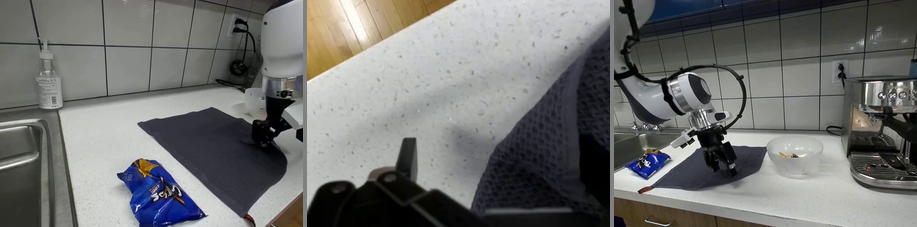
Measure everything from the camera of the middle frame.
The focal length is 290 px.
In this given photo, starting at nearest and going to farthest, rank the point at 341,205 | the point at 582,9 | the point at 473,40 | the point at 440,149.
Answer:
the point at 341,205, the point at 582,9, the point at 473,40, the point at 440,149

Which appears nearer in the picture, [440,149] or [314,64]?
[440,149]

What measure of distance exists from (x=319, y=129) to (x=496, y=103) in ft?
0.524

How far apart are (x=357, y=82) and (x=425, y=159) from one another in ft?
0.256

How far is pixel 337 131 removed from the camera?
0.786ft

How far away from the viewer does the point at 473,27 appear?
173 mm

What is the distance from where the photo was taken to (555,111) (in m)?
0.139

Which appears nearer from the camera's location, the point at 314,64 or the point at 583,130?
the point at 583,130

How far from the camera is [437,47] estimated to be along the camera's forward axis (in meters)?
0.185

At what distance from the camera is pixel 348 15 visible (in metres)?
1.232

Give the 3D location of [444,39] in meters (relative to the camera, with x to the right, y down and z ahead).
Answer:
(-0.009, -0.046, 0.182)

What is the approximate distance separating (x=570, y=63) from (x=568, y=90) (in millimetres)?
30

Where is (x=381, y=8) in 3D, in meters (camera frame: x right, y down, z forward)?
(-0.317, -0.429, 1.169)

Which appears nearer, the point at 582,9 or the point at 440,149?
the point at 582,9

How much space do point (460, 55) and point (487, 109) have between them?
0.038 m

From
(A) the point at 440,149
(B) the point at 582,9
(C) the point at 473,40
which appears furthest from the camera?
(A) the point at 440,149

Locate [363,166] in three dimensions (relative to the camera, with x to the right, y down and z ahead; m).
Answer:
(-0.080, 0.045, 0.241)

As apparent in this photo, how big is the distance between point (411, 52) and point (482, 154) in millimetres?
84

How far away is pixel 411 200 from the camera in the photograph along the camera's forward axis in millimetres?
95

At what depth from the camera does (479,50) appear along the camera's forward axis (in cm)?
17.7

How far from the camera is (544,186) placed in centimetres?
15.8

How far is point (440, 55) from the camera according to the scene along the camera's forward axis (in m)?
0.186

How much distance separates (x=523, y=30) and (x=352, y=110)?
14.2cm
